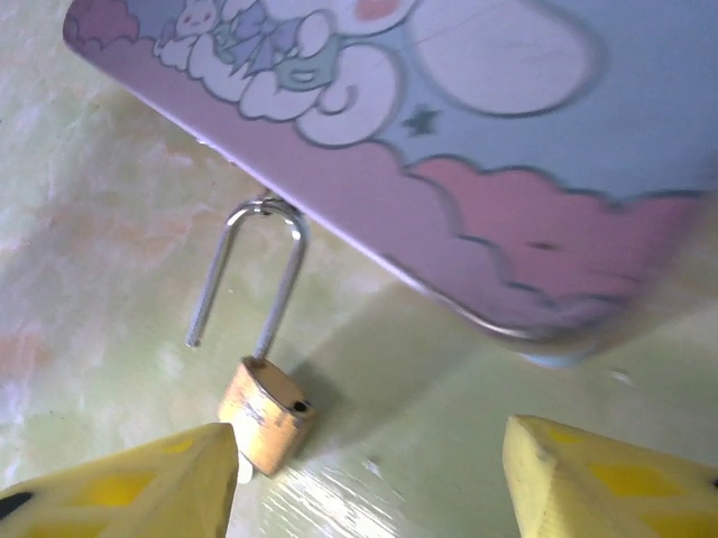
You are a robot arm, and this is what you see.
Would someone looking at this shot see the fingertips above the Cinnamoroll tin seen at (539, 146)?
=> No.
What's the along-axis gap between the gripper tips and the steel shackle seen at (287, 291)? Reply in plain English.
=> Estimated 0.074m.
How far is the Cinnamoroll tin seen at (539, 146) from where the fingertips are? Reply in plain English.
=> 0.067m from the fingertips.
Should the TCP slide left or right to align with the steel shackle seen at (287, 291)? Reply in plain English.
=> Confirmed: left.
